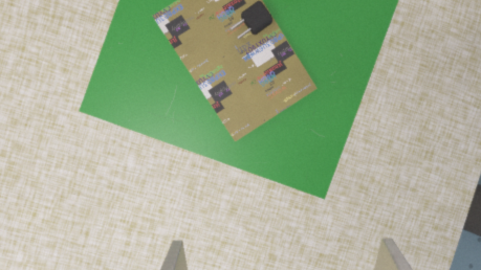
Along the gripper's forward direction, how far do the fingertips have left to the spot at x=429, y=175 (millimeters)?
243 mm ahead.
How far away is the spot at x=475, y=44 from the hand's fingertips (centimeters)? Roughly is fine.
Estimated at 43 cm.
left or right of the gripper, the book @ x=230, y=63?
That's left.
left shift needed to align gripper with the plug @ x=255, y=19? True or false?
true
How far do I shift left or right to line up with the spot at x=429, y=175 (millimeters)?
Should be 222 mm right.
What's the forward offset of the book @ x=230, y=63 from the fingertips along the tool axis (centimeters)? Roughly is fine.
That'd be 27 cm.
